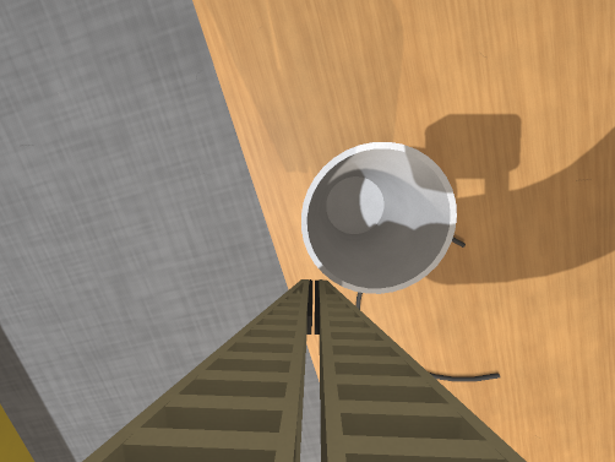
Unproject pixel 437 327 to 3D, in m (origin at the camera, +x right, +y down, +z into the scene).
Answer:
(0.119, 0.089, 0.222)

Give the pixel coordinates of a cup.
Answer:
[379, 217]

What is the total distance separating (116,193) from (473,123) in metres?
0.30

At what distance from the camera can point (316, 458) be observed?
26.1cm

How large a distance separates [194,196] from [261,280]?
0.09 m

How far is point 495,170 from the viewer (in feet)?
0.63

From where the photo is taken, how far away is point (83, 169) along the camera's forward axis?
21.2 cm

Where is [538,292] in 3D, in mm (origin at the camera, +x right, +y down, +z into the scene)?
(201, 54, 211)

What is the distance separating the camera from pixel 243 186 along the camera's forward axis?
0.21 m

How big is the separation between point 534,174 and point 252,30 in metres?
0.24

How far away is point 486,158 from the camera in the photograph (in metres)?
0.19

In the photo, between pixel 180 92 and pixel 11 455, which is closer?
pixel 180 92

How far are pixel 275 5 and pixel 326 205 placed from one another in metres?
0.15

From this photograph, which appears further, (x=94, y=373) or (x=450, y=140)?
(x=94, y=373)

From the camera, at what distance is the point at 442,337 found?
8.81 inches

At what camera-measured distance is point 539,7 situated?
6.71 inches

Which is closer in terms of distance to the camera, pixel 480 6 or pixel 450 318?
pixel 480 6

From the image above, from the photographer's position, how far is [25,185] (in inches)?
8.57
